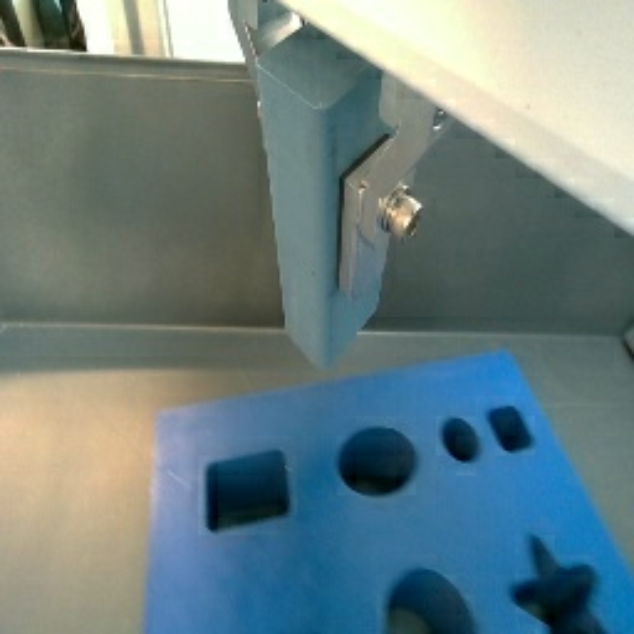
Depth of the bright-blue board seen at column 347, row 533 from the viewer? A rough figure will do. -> Around 19 centimeters.
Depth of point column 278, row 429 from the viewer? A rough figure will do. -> Around 22 centimeters.
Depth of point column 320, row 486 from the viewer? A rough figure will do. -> Around 20 centimeters.
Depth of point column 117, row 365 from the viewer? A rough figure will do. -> Around 30 centimeters.
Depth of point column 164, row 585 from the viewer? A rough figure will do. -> Around 17 centimeters.
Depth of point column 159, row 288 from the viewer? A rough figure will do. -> Around 31 centimeters.
